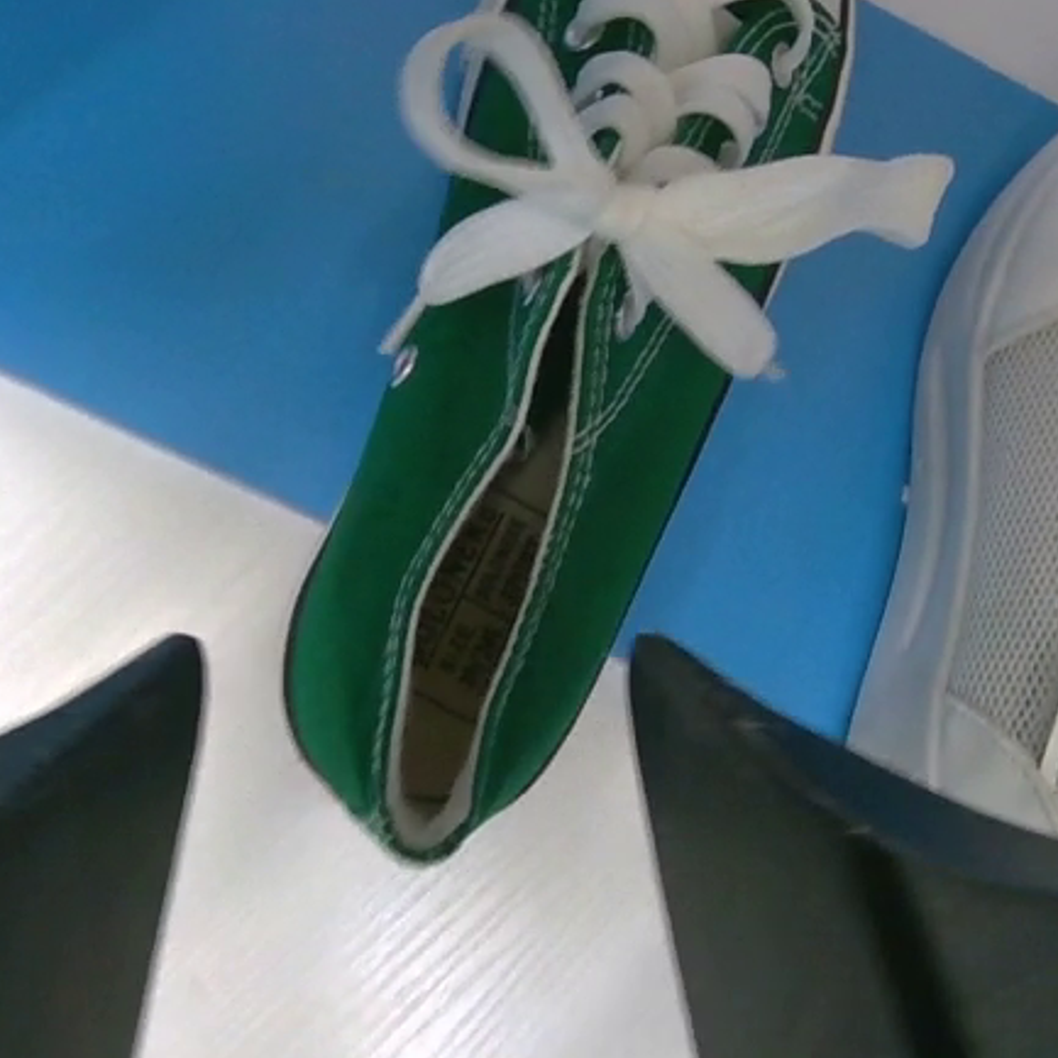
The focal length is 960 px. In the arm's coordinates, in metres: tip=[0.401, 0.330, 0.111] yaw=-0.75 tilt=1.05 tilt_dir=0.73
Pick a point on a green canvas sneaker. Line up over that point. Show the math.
Green canvas sneaker: pixel (475, 673)
Spot straight below the gripper: (401, 662)
Offset right in the picture: about 0.014 m
Offset up in the picture: about -0.002 m
Picture right, in the arm's axes = (cos(yaw), sin(yaw)) = (cos(-0.75), sin(-0.75)) = (0.732, -0.682)
Picture up, in the arm's axes = (-sin(yaw), cos(yaw)) = (0.682, 0.732)
Move = offset right * picture right + offset up * picture up = 0.014 * (0.732, -0.682) + (-0.002) * (0.682, 0.732) = (0.009, -0.011) m
Goal = tip + move = (0.401, 0.330) + (0.009, -0.011) = (0.410, 0.319) m
Distance to move = sqrt(0.009^2 + (-0.011)^2) = 0.014 m
Lined up already (within 0.02 m)? 0.014 < 0.02, so yes
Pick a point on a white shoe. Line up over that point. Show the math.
White shoe: pixel (1044, 673)
Spot straight below the gripper: (401, 662)
Offset right in the picture: about 0.133 m
Offset up in the picture: about 0.000 m
Picture right, in the arm's axes = (cos(yaw), sin(yaw)) = (cos(-0.75), sin(-0.75)) = (0.732, -0.682)
Picture up, in the arm's axes = (-sin(yaw), cos(yaw)) = (0.682, 0.732)
Move = offset right * picture right + offset up * picture up = 0.133 * (0.732, -0.682) + 0.000 * (0.682, 0.732) = (0.097, -0.091) m
Goal = tip + move = (0.401, 0.330) + (0.097, -0.091) = (0.498, 0.239) m
Distance to move = sqrt(0.097^2 + (-0.091)^2) = 0.133 m
Lined up already (within 0.02 m)? 0.133 >= 0.02, so no
